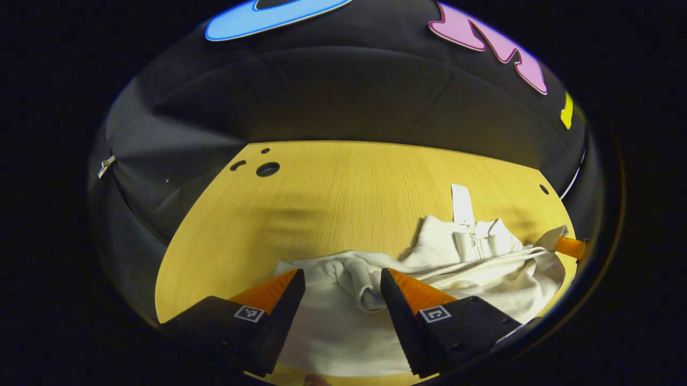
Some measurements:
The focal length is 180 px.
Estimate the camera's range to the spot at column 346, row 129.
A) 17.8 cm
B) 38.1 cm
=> B
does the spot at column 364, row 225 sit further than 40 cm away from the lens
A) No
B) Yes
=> A
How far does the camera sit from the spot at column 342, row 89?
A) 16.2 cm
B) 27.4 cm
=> B
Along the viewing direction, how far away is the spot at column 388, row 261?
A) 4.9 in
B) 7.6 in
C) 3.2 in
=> B
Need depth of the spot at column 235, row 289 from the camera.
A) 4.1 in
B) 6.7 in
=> B
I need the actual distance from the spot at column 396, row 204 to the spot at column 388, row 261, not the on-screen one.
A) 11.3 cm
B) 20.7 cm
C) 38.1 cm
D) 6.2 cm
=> A
